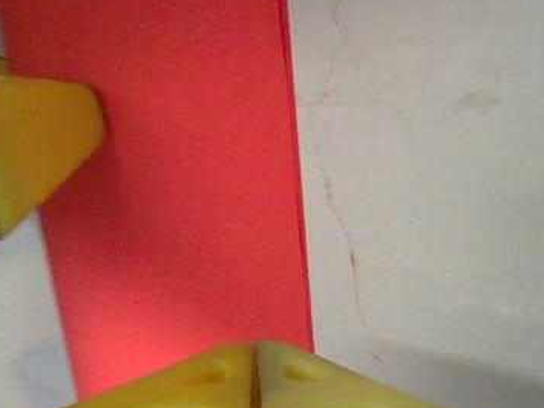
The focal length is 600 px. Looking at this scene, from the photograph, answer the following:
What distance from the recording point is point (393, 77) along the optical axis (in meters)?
0.107

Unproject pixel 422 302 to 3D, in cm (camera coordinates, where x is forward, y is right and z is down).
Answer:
(12.0, 2.9, 1.9)

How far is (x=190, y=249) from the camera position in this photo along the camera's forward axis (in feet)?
0.530

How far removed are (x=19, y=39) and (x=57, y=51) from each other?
0.066ft

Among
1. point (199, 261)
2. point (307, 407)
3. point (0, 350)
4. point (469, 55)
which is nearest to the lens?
point (307, 407)

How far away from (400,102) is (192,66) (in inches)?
2.10

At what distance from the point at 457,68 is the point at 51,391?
0.278 metres

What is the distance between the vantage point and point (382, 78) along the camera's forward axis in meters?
0.108

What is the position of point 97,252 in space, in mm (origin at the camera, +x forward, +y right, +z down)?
(191, -56, 15)

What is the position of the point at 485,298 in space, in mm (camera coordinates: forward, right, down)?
(110, 38, 17)

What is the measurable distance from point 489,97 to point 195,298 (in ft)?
0.330

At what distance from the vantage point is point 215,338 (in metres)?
0.169

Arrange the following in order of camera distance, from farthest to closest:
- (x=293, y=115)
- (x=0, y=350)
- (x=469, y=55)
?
(x=0, y=350) → (x=293, y=115) → (x=469, y=55)

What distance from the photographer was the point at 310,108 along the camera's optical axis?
0.122 m

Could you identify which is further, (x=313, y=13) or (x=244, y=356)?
(x=313, y=13)

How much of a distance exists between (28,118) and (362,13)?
0.078m

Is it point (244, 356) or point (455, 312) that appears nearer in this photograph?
point (244, 356)

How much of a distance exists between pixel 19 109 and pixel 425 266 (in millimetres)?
93

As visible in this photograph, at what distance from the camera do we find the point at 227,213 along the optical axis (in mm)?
148

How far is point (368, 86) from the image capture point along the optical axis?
0.364 feet

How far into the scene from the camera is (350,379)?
0.080 m

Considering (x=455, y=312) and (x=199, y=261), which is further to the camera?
(x=199, y=261)

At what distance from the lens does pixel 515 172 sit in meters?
0.098
